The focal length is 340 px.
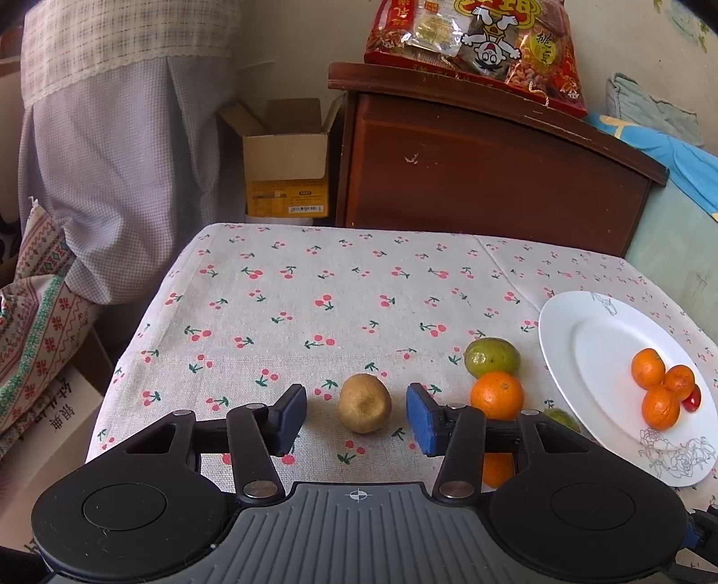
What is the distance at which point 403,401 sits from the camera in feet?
0.577

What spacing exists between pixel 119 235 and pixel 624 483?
17.90 inches

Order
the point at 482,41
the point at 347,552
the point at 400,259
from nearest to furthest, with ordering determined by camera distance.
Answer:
the point at 347,552 < the point at 400,259 < the point at 482,41

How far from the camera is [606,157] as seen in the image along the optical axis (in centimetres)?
31.2

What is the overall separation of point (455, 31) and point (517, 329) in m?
0.477

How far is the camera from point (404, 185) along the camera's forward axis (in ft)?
1.145

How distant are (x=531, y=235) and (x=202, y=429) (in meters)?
0.421

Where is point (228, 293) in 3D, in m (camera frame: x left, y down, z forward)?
(0.096, -0.013, 0.230)

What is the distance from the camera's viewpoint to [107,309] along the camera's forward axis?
1.293 feet

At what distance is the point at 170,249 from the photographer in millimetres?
373

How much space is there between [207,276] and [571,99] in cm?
61.9

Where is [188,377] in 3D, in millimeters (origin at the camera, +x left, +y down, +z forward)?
(95, 37, 167)

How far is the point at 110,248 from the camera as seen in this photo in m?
0.309

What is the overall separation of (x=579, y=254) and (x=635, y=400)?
25.6 centimetres

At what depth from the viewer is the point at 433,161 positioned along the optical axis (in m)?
0.332

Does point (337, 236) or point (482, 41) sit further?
point (482, 41)

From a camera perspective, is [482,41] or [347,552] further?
[482,41]

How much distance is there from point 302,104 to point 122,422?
0.707 m

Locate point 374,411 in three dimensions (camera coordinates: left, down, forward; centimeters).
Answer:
(-0.6, 4.6, 14.8)

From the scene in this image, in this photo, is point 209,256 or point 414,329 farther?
point 209,256

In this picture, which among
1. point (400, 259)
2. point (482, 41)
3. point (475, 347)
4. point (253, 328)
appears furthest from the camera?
point (482, 41)

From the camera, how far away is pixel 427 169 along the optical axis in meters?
0.337

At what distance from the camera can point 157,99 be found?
11.42 inches
